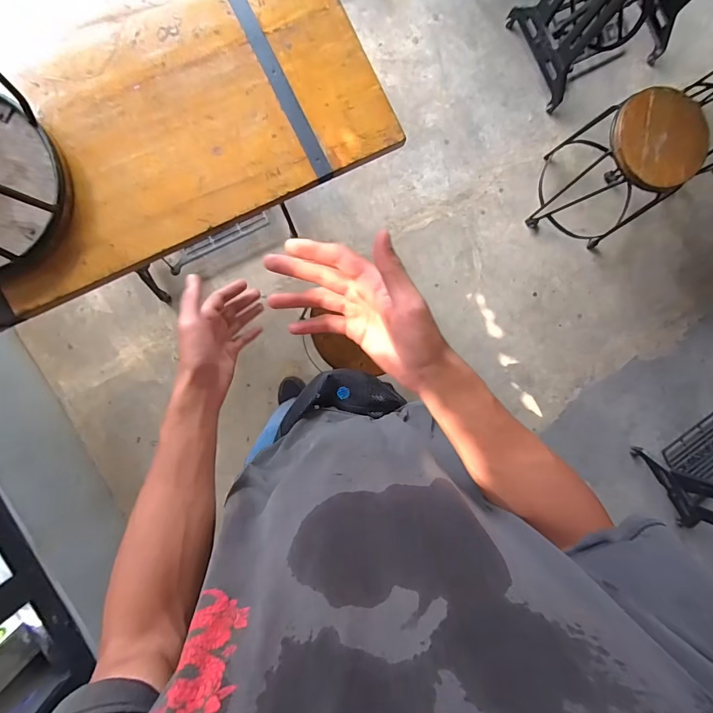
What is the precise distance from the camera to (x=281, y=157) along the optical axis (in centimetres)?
66.5

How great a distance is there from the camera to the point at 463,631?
205 mm

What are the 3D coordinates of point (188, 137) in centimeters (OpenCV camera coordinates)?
(-27.8, -36.2, 65.2)

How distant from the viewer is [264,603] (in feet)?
0.827

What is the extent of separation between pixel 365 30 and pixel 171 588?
171.9 centimetres

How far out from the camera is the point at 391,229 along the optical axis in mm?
1419

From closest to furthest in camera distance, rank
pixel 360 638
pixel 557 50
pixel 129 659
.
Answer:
pixel 360 638
pixel 129 659
pixel 557 50

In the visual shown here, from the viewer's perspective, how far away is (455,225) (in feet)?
4.800

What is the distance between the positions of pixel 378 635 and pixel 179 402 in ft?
0.966

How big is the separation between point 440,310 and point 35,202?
1195mm

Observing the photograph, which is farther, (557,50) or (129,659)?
(557,50)

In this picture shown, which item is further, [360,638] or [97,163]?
[97,163]

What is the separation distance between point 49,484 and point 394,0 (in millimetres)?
1940

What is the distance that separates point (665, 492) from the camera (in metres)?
1.437

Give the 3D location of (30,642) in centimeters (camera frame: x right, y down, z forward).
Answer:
(-74.5, 65.7, 89.5)

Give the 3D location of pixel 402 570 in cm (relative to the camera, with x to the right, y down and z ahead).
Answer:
(3.2, 14.7, 26.1)

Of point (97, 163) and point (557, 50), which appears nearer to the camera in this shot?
point (97, 163)

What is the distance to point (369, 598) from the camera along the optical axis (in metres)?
0.244

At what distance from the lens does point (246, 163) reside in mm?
662

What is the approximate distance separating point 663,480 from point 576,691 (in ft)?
5.518

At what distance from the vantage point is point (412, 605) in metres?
0.230

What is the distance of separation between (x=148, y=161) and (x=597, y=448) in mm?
1679

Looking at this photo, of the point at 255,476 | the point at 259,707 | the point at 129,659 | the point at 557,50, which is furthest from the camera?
the point at 557,50
